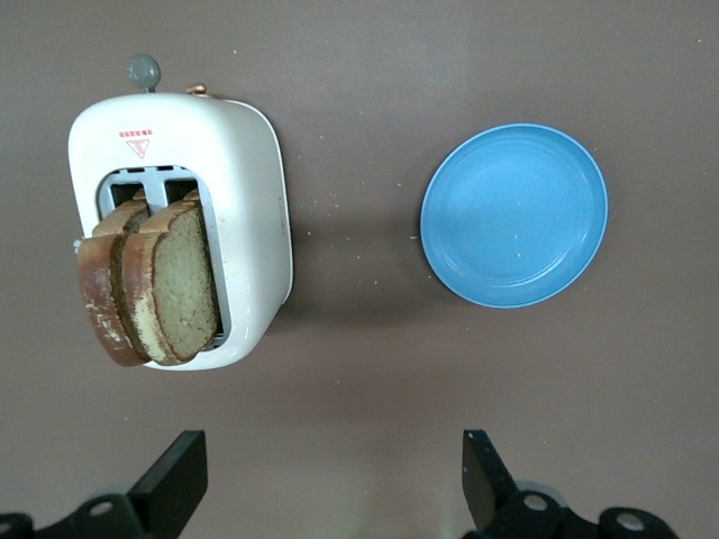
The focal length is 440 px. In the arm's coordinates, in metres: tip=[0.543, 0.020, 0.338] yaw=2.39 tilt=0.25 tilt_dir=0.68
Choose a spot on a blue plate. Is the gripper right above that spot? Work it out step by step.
Blue plate: at (513, 213)
Where the gripper would land: (363, 229)
Error right in the image ≈ 0.166 m
Error up in the image ≈ 0.016 m
Image right, in the arm's axes = (cos(yaw), sin(yaw)) = (cos(2.39), sin(2.39)) = (-0.731, 0.683)
Image up, in the arm's axes = (-sin(yaw), cos(yaw)) = (-0.683, -0.731)
Move = error right × image right + error up × image up = 0.166 × (-0.731, 0.683) + 0.016 × (-0.683, -0.731) = (-0.132, 0.102) m
Goal = tip + move = (0.543, 0.020) + (-0.132, 0.102) = (0.411, 0.122) m
Distance to move = √((-0.132)² + 0.102²) = 0.167 m
Lined up (within 0.02 m)? 0.167 ≥ 0.02, so no
